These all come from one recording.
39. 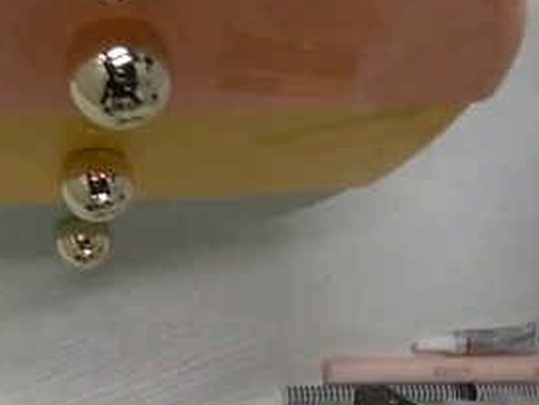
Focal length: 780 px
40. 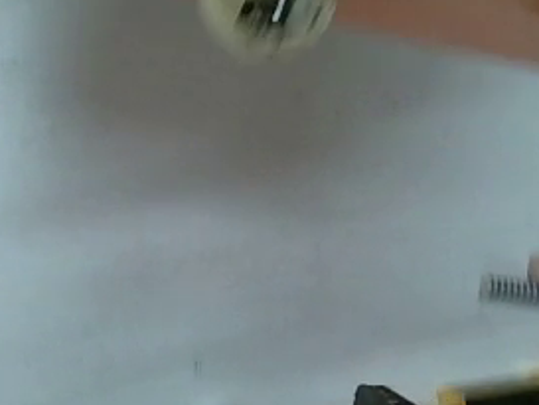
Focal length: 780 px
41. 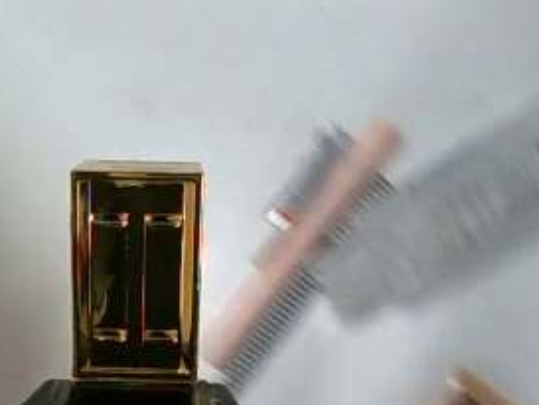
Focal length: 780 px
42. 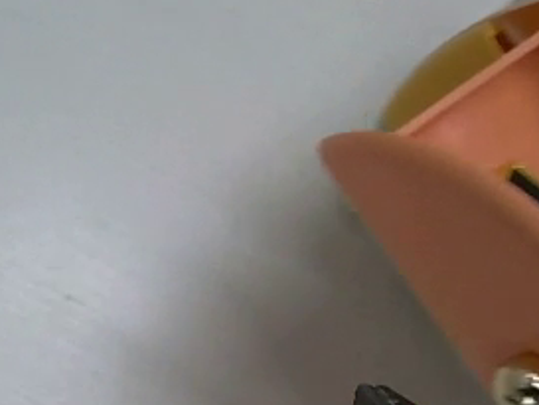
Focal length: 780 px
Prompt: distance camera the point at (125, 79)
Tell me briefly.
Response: Estimated at 47.5 cm.

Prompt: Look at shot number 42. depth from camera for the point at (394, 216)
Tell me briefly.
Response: Around 28.8 cm.

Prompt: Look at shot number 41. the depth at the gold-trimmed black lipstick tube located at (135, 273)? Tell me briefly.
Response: 14.1 cm or so.

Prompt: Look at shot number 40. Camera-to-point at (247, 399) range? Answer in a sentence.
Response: The depth is 32.1 cm.

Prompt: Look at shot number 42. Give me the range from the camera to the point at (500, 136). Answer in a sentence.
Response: It's about 33.0 cm away.

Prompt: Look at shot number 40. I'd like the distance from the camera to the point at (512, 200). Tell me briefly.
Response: Around 35.5 cm.

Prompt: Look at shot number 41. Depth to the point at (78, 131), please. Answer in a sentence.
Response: It's roughly 38.0 cm from the lens.

